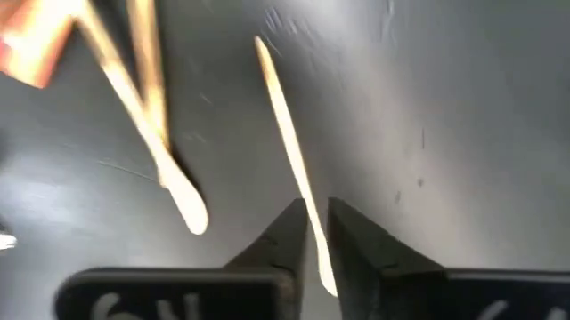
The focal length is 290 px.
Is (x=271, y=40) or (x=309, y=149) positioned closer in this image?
(x=271, y=40)

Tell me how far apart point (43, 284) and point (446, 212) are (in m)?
0.327

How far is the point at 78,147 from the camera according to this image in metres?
0.183

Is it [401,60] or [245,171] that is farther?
[245,171]

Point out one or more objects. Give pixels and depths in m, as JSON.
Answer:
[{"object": "thin gold stick", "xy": [280, 125], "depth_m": 0.188}]

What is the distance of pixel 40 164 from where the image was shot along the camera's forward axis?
18.6cm

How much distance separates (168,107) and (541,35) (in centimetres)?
23.3

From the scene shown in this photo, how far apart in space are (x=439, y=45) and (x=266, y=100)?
0.110 meters

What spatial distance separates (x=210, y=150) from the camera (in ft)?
0.629

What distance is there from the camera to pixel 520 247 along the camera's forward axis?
251mm

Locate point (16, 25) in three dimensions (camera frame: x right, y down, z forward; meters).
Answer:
(-0.141, -0.071, 0.150)

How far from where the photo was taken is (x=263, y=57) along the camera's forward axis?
0.169 m

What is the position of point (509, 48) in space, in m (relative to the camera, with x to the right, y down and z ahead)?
(0.138, -0.070, 0.178)

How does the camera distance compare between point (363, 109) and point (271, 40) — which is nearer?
point (271, 40)

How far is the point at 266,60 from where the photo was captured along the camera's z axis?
0.171 m

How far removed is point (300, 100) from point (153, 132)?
0.095 m

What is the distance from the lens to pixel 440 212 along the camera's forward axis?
0.228m

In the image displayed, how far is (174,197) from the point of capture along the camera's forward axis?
205mm
